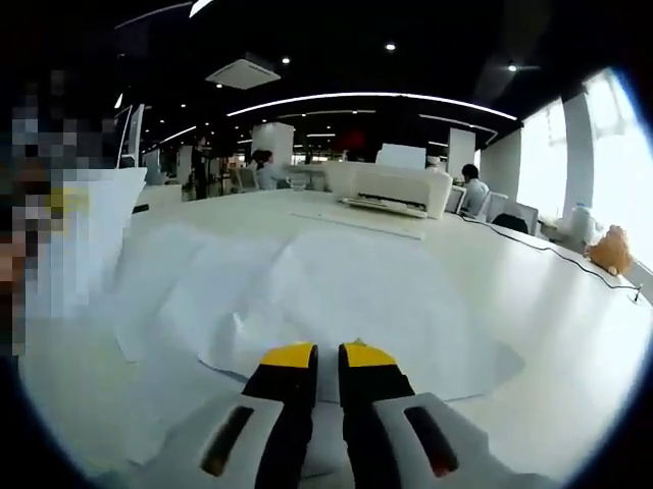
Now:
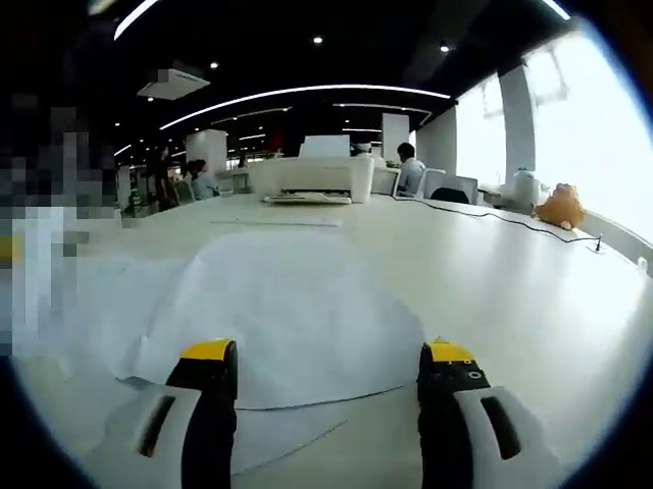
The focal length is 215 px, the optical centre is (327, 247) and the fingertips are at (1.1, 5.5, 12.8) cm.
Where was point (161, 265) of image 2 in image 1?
[248, 249]
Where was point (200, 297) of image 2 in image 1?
[293, 288]
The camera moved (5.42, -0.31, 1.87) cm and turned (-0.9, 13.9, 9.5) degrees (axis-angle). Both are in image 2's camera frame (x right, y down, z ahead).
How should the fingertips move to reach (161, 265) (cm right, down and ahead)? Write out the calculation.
Same point in image 1: (248, 249)
Lens distortion: too large to triangulate
Estimated depth ≈ 22.5 cm
Right of the camera ≈ -22.2 cm
Down from the camera ≈ 2.4 cm
From the fingertips = (right, down, depth) − fingertips = (-22.2, 2.4, 22.5) − (1.1, 5.5, 12.8) = (-23.3, -3.1, 9.7) cm
Between the fingers? no
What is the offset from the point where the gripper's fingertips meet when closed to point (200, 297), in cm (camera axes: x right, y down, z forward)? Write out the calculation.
Same point in image 1: (293, 288)
Lens distortion: too large to triangulate
Estimated depth ≈ 16.5 cm
Right of the camera ≈ -11.3 cm
Down from the camera ≈ 4.5 cm
From the fingertips = (right, down, depth) − fingertips = (-11.3, 4.5, 16.5) − (1.1, 5.5, 12.8) = (-12.4, -1.0, 3.7) cm
Between the fingers? no
